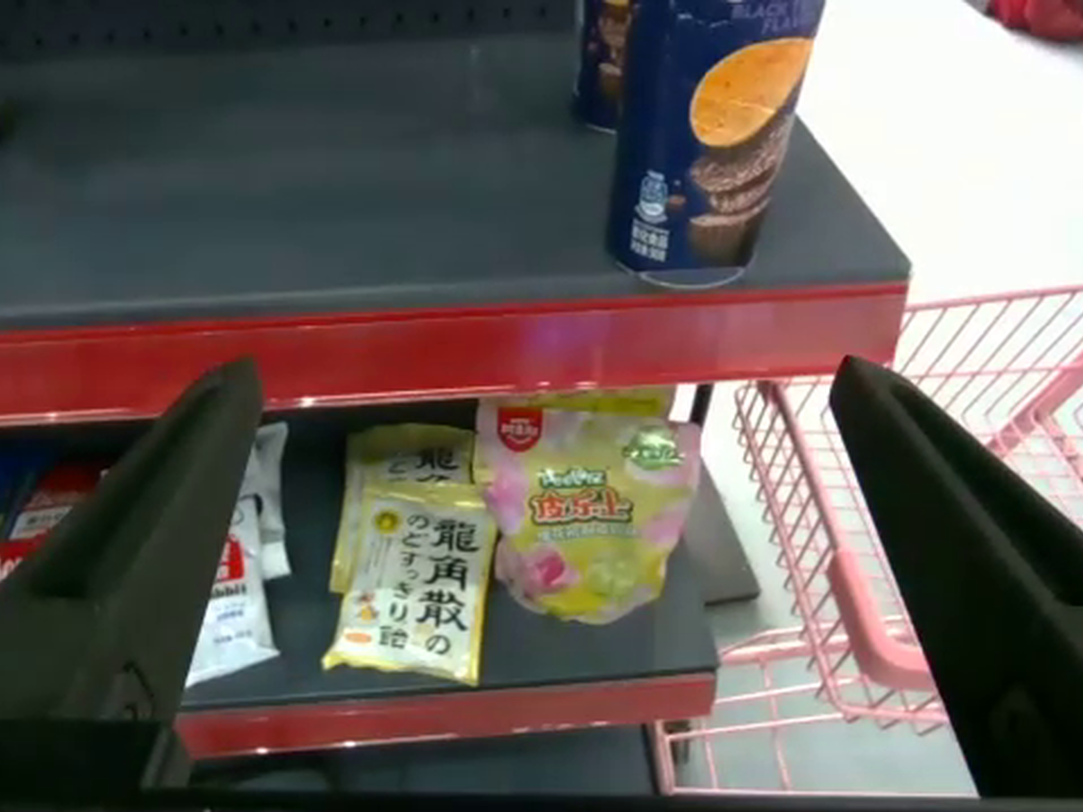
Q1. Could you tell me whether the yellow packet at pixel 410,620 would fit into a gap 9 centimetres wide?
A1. nope

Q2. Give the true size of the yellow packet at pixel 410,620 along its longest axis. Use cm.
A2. Around 17.5 centimetres long.

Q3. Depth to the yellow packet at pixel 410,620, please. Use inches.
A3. Looks like 25.3 inches.

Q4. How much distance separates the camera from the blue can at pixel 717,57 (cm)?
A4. Somewhere near 24.1 centimetres.

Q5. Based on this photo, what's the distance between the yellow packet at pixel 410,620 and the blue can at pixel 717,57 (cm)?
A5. approx 51.8 centimetres

